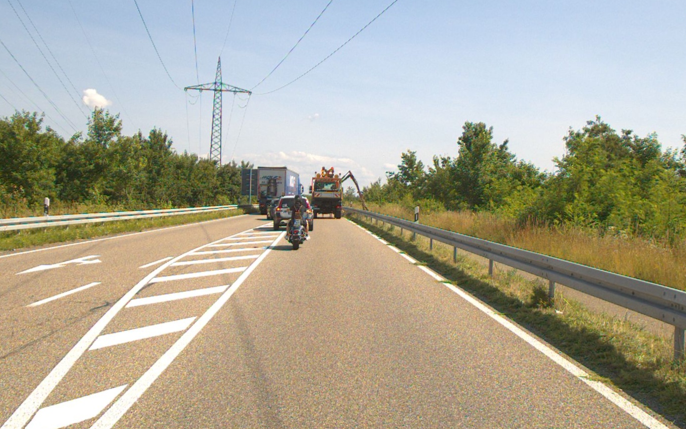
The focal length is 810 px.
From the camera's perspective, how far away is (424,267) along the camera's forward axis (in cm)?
1798

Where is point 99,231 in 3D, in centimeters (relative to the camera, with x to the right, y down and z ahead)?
(-873, 58, 2876)

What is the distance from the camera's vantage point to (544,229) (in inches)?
963

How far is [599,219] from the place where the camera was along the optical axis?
27.4 m

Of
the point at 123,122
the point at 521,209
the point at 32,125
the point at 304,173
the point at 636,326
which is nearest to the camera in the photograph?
the point at 636,326

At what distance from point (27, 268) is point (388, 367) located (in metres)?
11.2

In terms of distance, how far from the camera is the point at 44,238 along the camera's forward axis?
77.0ft

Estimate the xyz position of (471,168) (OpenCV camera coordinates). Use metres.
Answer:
(10.01, -3.42, 62.95)

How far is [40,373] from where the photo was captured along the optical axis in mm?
6907

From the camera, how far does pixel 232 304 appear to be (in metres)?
11.4

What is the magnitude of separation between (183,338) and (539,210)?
2040 centimetres

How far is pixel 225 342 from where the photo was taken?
8453 mm

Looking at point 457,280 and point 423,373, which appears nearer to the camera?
point 423,373

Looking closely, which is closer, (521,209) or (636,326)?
(636,326)

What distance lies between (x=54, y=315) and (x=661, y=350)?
23.5ft

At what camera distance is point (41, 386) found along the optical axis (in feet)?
20.7

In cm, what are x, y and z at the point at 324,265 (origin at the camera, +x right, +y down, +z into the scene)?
(-43, 110, 1811)

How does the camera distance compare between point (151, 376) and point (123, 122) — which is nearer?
point (151, 376)

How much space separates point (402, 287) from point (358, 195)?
53059 mm

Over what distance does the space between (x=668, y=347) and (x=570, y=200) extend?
22524mm

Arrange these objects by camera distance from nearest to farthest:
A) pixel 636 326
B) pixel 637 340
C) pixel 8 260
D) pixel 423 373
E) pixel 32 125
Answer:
pixel 423 373 → pixel 637 340 → pixel 636 326 → pixel 8 260 → pixel 32 125

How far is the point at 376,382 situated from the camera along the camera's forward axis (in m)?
6.86

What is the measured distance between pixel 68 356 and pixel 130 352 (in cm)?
59
